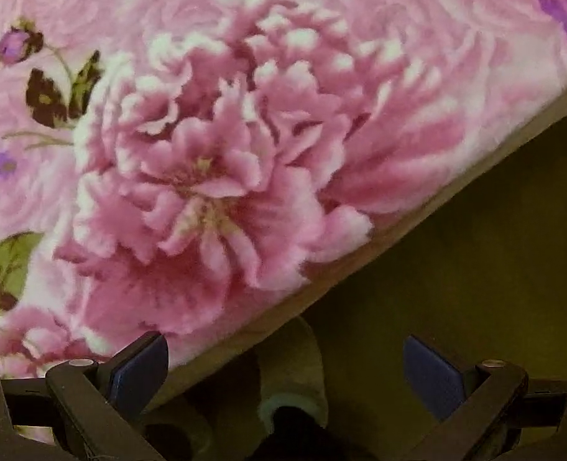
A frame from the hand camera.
Question: Of the two, point (540, 258) and point (358, 246), which is closest to the camera?
Answer: point (358, 246)

Question: Please identify which of point (254, 110) and point (390, 412) is nearest the camera.
Answer: point (254, 110)

Question: Tell me the distance between the camera and point (254, 300). Use centimetres. Digits only.
Answer: 27.0

Question: Depth reading at point (174, 155), in centimetres? Digits only.
Answer: 27.4

Question: what depth is point (233, 66) at
Use centimetres. Digits only.
Answer: 27.1

Question: What is the Euclidean distance between point (254, 300) and point (254, 110), in centimetres? Digits only.
Answer: 11.2

